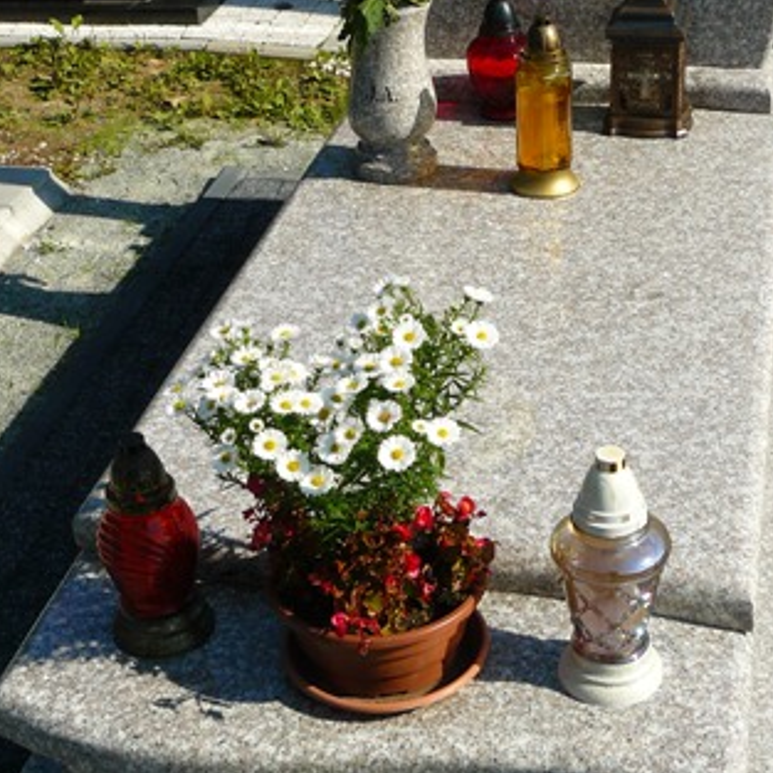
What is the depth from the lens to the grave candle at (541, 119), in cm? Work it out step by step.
Edges: (546, 18), (545, 199)
True size parallel to the image plane ≈ 28.6 cm
Apparent size = √((546 − 545)² + (199 − 18)²) = 181 px
Focal length ≈ 1640 px
Distance = focal length × true size ÷ apparent size = 1640 × 28.6 ÷ 181 = 259.1 cm
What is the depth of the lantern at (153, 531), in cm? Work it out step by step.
Edges: (127, 434), (176, 656)
True size parallel to the image plane ≈ 24.3 cm
Apparent size = √((176 − 127)² + (656 − 434)²) = 227 px
Distance = focal length × true size ÷ apparent size = 1640 × 24.3 ÷ 227 = 175.6 cm
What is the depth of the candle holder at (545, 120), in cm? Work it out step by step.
Edges: (545, 18), (544, 199)
True size parallel to the image plane ≈ 28.7 cm
Apparent size = √((545 − 544)² + (199 − 18)²) = 181 px
Distance = focal length × true size ÷ apparent size = 1640 × 28.7 ÷ 181 = 260.0 cm
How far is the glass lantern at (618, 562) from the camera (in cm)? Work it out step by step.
Edges: (610, 446), (610, 708)
True size parallel to the image plane ≈ 25.1 cm
Apparent size = 708 − 446 = 262 px
Distance = focal length × true size ÷ apparent size = 1640 × 25.1 ÷ 262 = 157.1 cm
